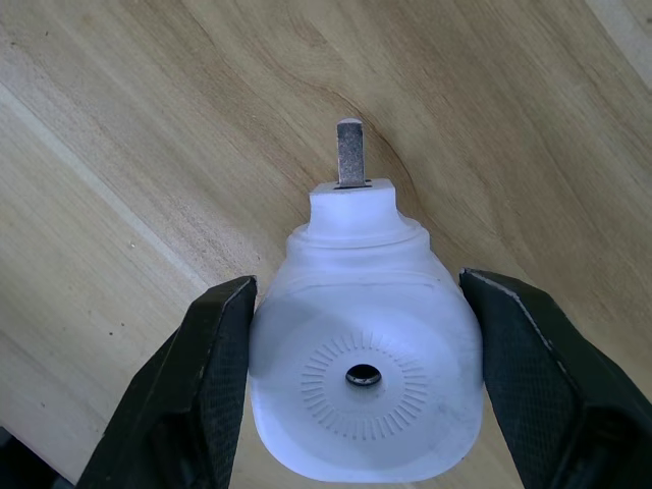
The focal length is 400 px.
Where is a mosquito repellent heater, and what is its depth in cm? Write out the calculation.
Location: (365, 362)
Opposite edges: (263, 301), (465, 301)
Size in the image = 465 − 263 = 202 px
True size ≈ 4.5 cm
Distance from the camera = focal length × true size ÷ size in the image = 400 × 4.5 ÷ 202 = 8.9 cm
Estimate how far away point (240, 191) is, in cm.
12.0
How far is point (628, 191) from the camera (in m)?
0.11
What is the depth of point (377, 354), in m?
0.09
